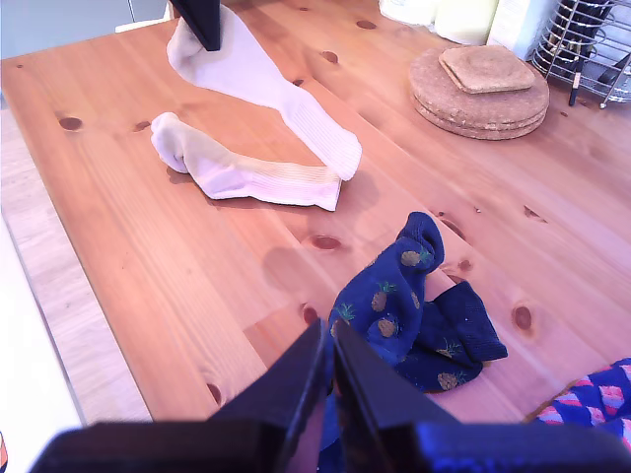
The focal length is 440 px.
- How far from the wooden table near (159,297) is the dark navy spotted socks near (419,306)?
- Around 8.7 inches.
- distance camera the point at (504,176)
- Around 20.2 inches.
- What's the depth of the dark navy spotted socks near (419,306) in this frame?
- Around 13.8 inches.
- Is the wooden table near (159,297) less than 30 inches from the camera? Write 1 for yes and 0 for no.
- 1
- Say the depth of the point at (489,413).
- Around 13.2 inches.
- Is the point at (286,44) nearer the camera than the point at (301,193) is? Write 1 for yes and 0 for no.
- 0
